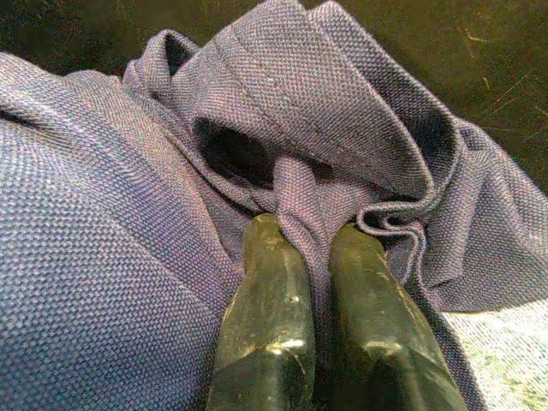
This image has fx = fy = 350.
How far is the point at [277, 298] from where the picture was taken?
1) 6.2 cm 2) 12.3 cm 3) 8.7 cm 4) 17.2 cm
1) 6.2 cm
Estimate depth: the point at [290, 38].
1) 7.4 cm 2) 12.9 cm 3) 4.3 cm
1) 7.4 cm
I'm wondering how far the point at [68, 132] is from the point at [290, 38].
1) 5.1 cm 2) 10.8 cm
1) 5.1 cm
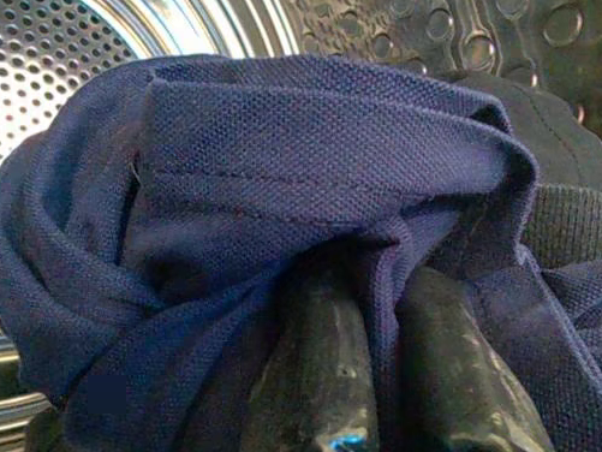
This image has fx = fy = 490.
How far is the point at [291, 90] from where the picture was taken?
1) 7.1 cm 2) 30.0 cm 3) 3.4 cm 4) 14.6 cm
1) 7.1 cm
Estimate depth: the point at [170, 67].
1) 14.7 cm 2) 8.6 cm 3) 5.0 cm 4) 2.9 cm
2) 8.6 cm
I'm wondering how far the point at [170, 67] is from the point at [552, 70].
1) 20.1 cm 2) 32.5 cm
2) 32.5 cm
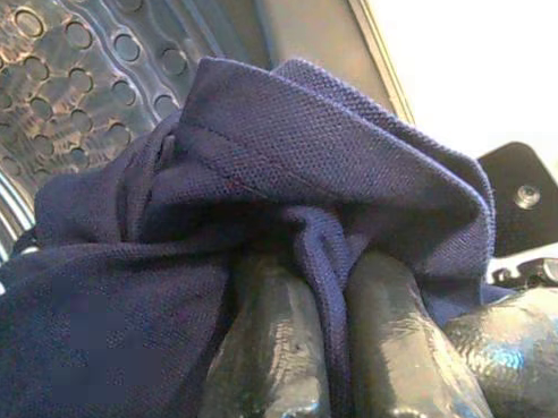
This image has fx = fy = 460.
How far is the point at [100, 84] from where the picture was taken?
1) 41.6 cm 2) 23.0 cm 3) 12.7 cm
1) 41.6 cm
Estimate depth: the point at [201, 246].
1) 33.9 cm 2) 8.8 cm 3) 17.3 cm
2) 8.8 cm
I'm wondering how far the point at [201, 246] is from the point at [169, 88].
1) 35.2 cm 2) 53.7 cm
1) 35.2 cm
